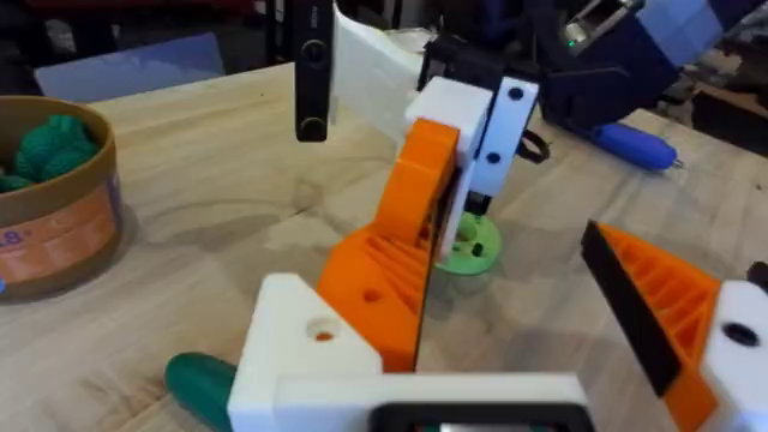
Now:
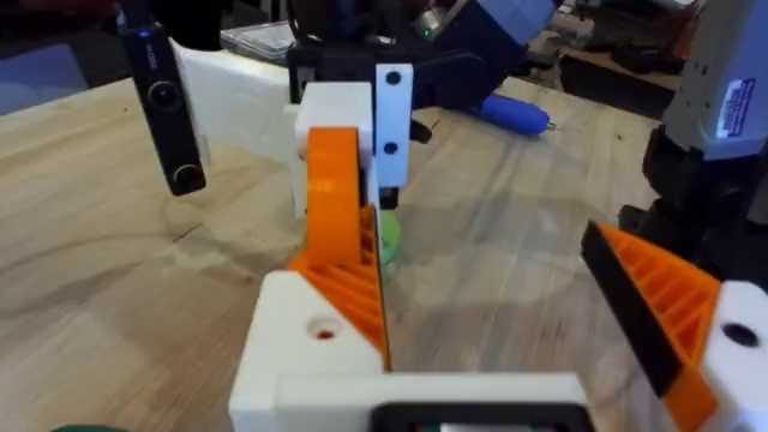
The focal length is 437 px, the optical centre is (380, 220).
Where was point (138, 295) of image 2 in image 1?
[258, 257]
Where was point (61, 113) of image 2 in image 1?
[213, 91]
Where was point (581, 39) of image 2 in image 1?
[722, 76]
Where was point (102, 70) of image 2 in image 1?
[237, 61]
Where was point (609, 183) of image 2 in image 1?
[739, 234]
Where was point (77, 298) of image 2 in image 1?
[209, 249]
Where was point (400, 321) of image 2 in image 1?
[490, 330]
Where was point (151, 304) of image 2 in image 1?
[268, 266]
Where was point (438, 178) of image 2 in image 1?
[546, 198]
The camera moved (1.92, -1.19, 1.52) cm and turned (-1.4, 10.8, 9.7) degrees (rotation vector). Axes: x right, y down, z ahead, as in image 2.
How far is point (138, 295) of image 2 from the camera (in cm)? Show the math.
Same point in image 1: (258, 257)
Lens distortion: small
With the camera's turn undone = (258, 257) rotated by (1.4, -10.8, -9.7) degrees = (172, 277)
Disparity in x = 172 - 138 = 34 px
Pixels from centre = 172 - 380 = -208 px
Depth = (focal length * move right - pixels from centre * move ahead) / disparity = (437 * 1.92 - (-208) * 1.52) / 34 = (839.04 - (-316.16)) / 34 = 1155.2 / 34 = 34.0 cm
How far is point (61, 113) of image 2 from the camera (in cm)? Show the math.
Same point in image 1: (213, 91)
Lens distortion: small
With the camera's turn undone = (213, 91) rotated by (1.4, -10.8, -9.7) degrees = (85, 106)
Disparity in x = 85 - 61 = 24 px
Pixels from centre = 85 - 380 = -295 px
Depth = (focal length * move right - pixels from centre * move ahead) / disparity = (437 * 1.92 - (-295) * 1.52) / 24 = (839.04 - (-448.4)) / 24 = 1287.44 / 24 = 53.6 cm
